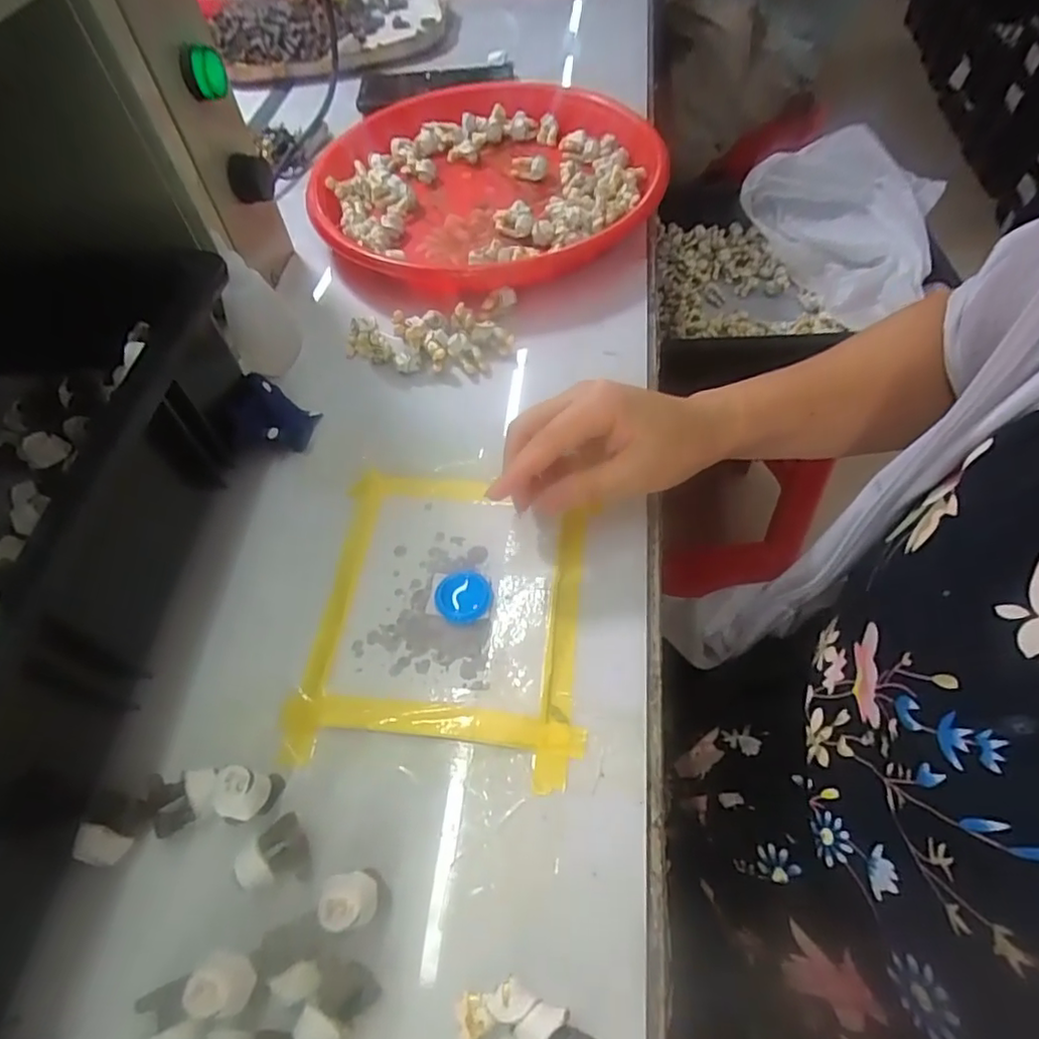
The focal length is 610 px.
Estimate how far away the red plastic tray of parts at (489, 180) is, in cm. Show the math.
Opposite edges: (308, 216), (669, 159)
Real size ≈ 31.1 cm
Size in the image = √((669 − 308)² + (216 − 159)²) = 365 px
Distance from the camera = focal length × real size / size in the image = 610 × 31.1 / 365 = 52.0 cm
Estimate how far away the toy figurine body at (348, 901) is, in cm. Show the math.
Opposite edges: (347, 872), (347, 930)
Real size ≈ 2.3 cm
Size in the image = 930 − 872 = 58 px
Distance from the camera = focal length × real size / size in the image = 610 × 2.3 / 58 = 24.2 cm
